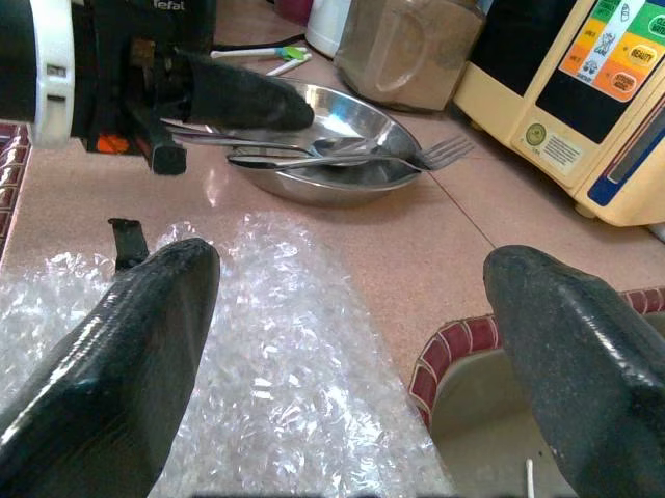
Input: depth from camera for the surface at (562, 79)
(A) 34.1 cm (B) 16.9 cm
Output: A
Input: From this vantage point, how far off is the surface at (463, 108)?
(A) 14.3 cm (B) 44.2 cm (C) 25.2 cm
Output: B
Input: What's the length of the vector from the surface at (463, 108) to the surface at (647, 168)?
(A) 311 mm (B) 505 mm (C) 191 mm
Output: C
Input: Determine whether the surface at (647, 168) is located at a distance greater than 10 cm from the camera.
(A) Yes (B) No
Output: A
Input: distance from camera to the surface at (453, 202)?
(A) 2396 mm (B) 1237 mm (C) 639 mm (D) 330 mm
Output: D
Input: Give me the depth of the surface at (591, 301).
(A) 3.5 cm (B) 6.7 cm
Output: B
